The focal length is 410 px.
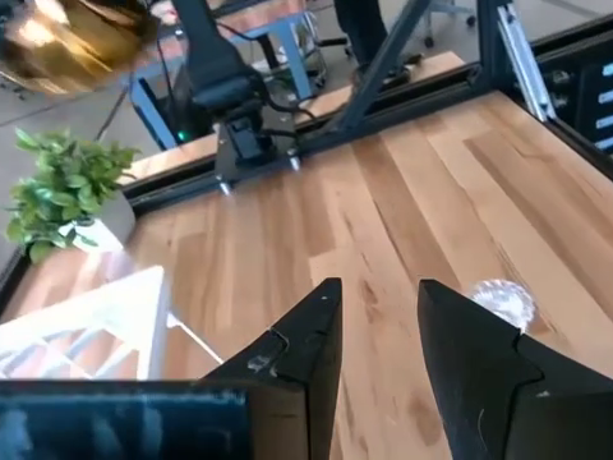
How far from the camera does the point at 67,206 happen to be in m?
0.503

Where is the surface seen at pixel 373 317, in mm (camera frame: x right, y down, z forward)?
(61, 78, 367)

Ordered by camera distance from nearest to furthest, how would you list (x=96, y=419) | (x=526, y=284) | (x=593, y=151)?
(x=96, y=419) < (x=526, y=284) < (x=593, y=151)

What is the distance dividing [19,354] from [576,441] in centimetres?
32.3

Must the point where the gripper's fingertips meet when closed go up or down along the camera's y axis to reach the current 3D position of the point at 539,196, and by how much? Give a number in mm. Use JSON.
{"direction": "up", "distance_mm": 55}

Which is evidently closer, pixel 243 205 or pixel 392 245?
pixel 392 245

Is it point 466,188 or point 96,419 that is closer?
point 96,419

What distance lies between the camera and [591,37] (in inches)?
22.02

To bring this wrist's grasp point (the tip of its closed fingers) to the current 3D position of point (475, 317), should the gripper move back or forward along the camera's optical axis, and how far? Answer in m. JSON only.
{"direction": "back", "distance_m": 0.029}

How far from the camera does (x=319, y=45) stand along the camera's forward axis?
10.616 feet

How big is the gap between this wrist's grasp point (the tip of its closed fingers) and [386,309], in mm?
270

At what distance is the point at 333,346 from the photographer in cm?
8.4

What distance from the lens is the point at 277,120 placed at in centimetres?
63.4

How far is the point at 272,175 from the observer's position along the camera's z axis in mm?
601

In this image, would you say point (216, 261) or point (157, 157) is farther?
point (157, 157)

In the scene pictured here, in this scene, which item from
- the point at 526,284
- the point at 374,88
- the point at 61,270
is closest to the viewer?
the point at 526,284

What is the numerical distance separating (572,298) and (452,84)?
0.399 meters

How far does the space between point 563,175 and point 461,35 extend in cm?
282.7

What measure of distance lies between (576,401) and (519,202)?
0.410 metres

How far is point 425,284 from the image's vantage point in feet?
0.328

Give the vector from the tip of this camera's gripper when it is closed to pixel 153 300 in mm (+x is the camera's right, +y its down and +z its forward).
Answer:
(-107, 21, 136)

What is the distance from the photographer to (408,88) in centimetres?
61.9

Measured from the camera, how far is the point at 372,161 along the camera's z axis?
546 millimetres

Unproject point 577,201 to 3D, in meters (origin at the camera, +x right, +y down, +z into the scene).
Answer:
(0.265, -0.028, 0.379)

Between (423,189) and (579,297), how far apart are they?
0.206m

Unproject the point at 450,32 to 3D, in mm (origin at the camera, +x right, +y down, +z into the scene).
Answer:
(1036, -1422, 2891)

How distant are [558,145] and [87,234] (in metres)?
0.582
